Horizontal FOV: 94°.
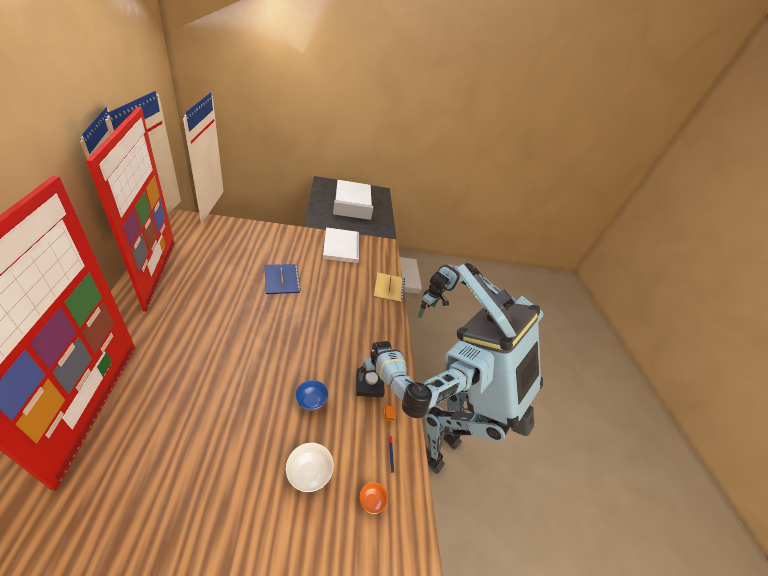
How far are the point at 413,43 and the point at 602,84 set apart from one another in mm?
1576

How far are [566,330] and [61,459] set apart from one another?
3.691 metres

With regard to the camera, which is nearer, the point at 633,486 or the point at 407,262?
the point at 633,486

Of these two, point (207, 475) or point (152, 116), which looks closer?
point (207, 475)

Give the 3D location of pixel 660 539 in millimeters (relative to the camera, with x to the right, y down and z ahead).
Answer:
(1738, 1581, 2235)

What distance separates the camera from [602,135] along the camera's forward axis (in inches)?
124.30

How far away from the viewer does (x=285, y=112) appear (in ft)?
9.467

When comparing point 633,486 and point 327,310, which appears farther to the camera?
point 633,486

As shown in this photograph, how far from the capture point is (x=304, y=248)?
241.3cm

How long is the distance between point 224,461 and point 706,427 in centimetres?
336.3

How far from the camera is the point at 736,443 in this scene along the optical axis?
2503 millimetres

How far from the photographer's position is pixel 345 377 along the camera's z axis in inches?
69.18

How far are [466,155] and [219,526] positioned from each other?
3.126 meters

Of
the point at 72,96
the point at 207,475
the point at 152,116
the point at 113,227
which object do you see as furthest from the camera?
the point at 152,116

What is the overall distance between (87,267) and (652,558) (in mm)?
3283

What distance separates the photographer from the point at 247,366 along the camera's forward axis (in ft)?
5.556

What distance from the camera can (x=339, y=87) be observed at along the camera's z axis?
9.126ft

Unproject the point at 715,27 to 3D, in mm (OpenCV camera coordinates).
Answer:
(2463, -1935, 2641)

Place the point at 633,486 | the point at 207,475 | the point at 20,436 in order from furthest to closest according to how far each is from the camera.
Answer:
1. the point at 633,486
2. the point at 207,475
3. the point at 20,436

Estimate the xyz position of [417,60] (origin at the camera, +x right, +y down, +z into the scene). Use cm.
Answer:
(25.3, -171.8, 268.4)

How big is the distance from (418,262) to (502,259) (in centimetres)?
103.6

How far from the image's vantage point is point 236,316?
1891 millimetres

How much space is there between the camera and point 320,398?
5.372ft
